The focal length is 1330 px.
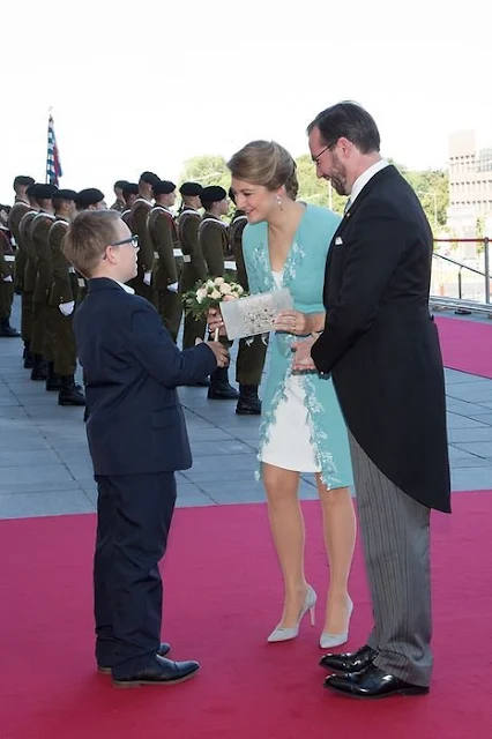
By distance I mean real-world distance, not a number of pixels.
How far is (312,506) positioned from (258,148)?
275 centimetres

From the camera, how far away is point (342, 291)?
3861 millimetres

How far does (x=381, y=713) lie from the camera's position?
3939 millimetres

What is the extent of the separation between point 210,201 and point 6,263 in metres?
5.89

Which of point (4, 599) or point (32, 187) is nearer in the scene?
point (4, 599)

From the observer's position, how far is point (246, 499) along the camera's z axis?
7020mm

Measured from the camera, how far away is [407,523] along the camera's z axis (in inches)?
157

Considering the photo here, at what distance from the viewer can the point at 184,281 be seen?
12172 millimetres

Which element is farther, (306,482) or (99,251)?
(306,482)

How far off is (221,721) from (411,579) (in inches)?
27.8

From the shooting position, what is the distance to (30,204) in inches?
549

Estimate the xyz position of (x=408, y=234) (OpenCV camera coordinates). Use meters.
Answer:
(0.47, -0.39, 3.80)

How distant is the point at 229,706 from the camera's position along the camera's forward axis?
4.03 metres

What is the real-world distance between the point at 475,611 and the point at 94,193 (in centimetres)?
632

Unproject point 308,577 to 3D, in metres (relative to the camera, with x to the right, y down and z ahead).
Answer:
(0.26, 0.85, 5.39)

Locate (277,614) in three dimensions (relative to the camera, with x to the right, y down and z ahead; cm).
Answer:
(12, 91, 493)

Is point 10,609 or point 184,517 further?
point 184,517

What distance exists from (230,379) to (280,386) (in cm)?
789

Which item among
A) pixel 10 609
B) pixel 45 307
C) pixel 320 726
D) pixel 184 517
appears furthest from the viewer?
pixel 45 307

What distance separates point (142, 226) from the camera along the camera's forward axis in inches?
507

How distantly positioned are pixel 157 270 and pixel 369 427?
8.49 meters

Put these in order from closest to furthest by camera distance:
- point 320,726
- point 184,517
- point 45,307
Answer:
point 320,726
point 184,517
point 45,307

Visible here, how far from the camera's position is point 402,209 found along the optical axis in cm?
381
